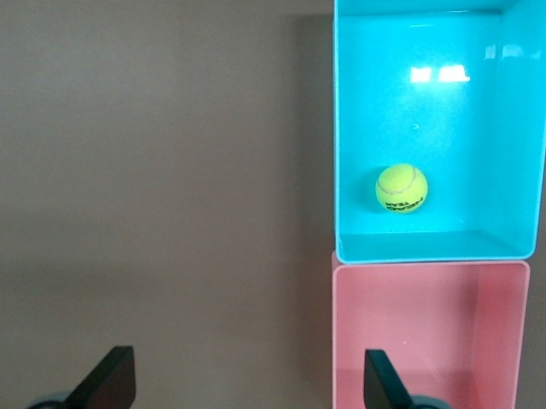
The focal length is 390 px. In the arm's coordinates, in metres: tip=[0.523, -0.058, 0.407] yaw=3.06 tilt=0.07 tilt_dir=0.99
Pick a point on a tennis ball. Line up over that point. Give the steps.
Tennis ball: pixel (400, 189)
Where the gripper would land: (278, 206)
Offset right in the image: about 0.158 m
Offset up in the image: about 0.029 m
Image right, in the arm's axes = (cos(yaw), sin(yaw)) = (cos(3.06), sin(3.06)) = (-0.997, 0.082)
Image up, in the arm's axes = (-sin(yaw), cos(yaw)) = (-0.082, -0.997)
Move = offset right * image right + offset up * image up = 0.158 * (-0.997, 0.082) + 0.029 * (-0.082, -0.997) = (-0.160, -0.016) m
Target = tip + move = (0.523, -0.058) + (-0.160, -0.016) = (0.363, -0.074) m
Length of the move = sqrt((-0.160)^2 + (-0.016)^2) = 0.161 m
Lined up to begin with (within 0.02 m)? 0.161 >= 0.02, so no
